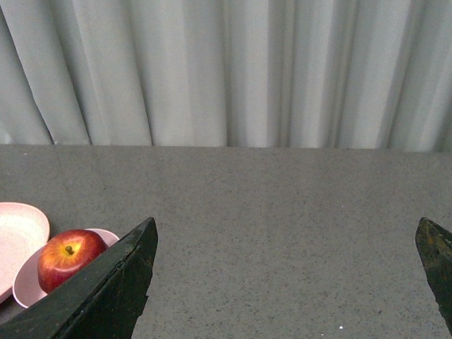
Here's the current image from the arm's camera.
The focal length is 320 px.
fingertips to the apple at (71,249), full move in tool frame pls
left: 21.5 centimeters, down: 20.1 centimeters and forward: 17.6 centimeters
